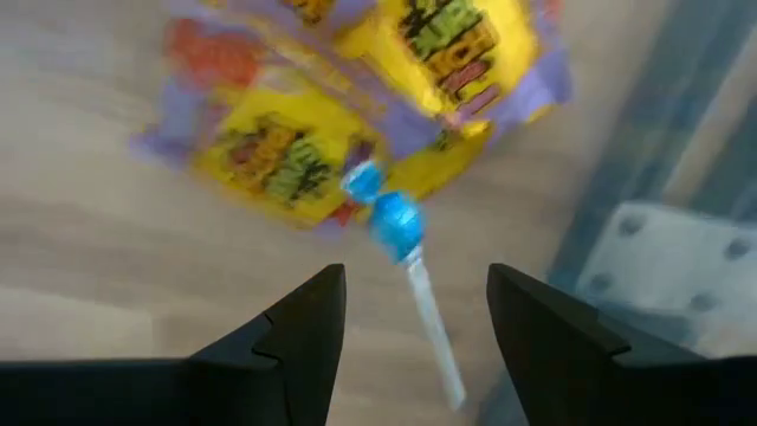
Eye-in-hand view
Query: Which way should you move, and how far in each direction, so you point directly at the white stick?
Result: right: 0.026 m / down: 0.104 m
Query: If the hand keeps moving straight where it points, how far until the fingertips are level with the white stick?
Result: ~0.088 m
